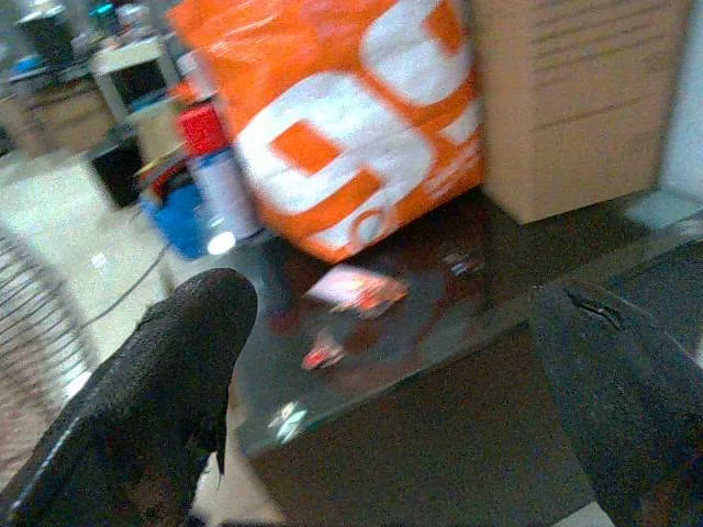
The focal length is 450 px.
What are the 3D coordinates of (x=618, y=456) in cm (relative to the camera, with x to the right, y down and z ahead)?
(4.1, 3.0, 6.9)

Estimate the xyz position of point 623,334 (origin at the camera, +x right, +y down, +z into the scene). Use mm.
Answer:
(43, 11, 70)

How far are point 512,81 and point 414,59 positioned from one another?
0.10 meters

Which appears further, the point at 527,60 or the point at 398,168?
the point at 398,168

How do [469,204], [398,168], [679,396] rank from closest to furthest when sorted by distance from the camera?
[679,396] → [398,168] → [469,204]

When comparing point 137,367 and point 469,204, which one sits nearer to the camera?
point 137,367

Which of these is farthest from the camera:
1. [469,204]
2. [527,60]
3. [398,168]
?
[469,204]

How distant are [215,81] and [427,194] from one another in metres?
0.25

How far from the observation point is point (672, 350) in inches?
2.56

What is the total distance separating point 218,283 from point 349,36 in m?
0.39

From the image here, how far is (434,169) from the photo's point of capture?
49.6cm

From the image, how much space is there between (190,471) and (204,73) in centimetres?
44.8

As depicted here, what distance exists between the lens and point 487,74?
1.517ft

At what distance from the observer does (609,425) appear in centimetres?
7.1

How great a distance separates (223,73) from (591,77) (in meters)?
0.35

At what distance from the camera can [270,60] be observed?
0.41 meters

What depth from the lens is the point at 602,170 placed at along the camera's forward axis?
0.47 m

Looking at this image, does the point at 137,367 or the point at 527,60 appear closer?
the point at 137,367

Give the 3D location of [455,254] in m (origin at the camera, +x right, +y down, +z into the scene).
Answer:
(0.112, -0.012, 0.496)

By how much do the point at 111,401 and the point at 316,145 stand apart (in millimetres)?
409

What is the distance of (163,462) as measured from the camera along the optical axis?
6.5 cm

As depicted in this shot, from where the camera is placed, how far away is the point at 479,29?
17.61 inches

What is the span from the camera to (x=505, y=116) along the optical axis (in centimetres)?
46.3
